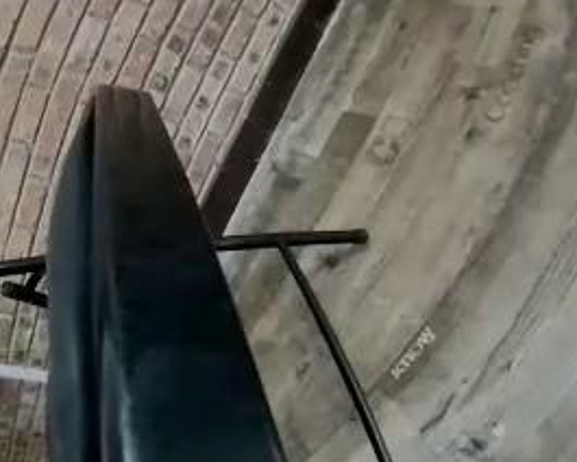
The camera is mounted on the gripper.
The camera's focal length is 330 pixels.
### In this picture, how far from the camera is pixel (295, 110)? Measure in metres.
0.866 m

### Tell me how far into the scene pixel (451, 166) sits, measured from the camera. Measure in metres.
0.538 m

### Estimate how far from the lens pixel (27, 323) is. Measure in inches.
25.6 in

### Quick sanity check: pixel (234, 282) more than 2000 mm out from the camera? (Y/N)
N

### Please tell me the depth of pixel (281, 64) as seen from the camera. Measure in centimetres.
85.1 cm

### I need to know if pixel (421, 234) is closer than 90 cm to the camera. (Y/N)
Y

